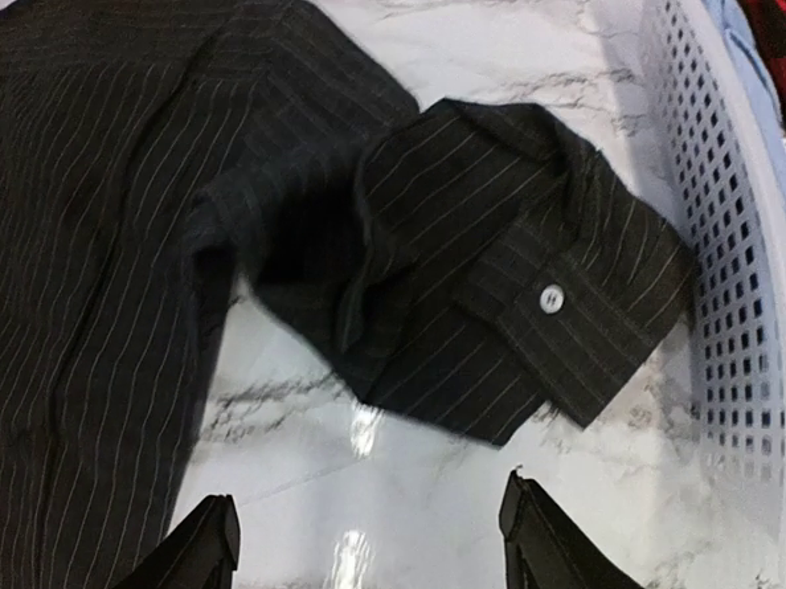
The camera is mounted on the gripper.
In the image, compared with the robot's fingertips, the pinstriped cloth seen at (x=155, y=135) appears higher.
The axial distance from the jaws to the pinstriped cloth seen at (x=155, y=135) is 20.2 cm.
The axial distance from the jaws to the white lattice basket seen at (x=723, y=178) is 9.1 cm.
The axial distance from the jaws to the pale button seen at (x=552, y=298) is 11.2 cm.
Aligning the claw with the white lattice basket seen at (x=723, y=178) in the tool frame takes 15.8 cm right and 6.5 cm up.
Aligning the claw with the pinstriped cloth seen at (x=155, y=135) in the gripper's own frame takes 12.0 cm left and 6.2 cm up.
